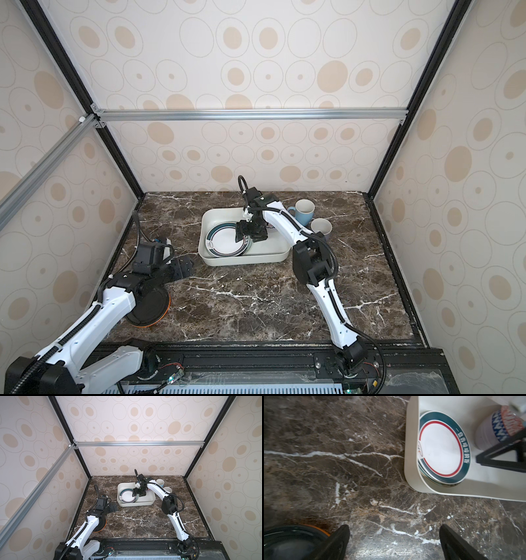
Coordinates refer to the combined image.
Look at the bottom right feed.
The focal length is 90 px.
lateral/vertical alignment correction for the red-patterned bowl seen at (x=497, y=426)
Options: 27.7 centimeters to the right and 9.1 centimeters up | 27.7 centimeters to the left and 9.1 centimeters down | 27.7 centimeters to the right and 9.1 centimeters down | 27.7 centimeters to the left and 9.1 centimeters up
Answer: 27.7 centimeters to the right and 9.1 centimeters up
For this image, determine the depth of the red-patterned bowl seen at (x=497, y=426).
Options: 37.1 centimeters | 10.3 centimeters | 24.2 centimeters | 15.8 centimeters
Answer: 24.2 centimeters
